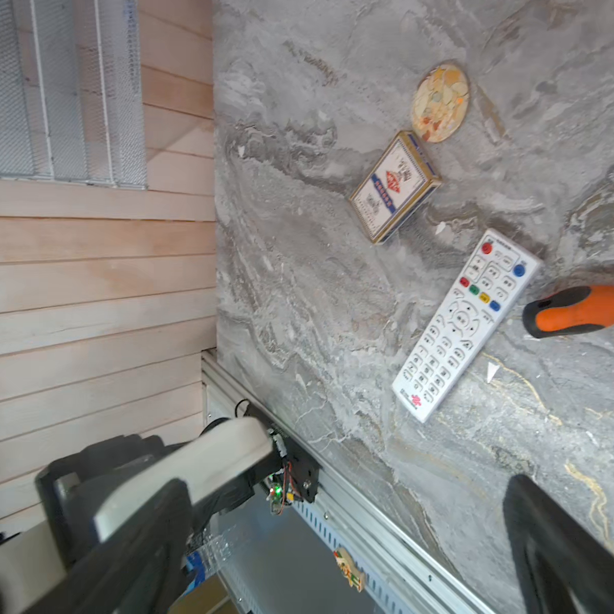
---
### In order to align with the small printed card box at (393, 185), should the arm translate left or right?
right

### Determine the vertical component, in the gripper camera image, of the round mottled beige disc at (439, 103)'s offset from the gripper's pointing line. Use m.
up by 0.099 m

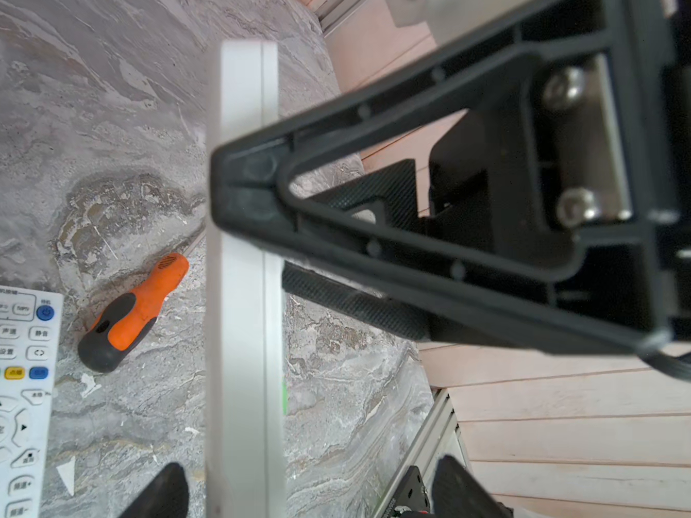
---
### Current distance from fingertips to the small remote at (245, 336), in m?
0.048 m

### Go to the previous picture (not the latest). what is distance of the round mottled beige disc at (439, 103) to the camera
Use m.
0.304 m

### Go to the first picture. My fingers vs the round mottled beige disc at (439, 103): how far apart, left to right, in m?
right by 0.089 m

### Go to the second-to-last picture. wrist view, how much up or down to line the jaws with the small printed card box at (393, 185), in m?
up by 0.031 m

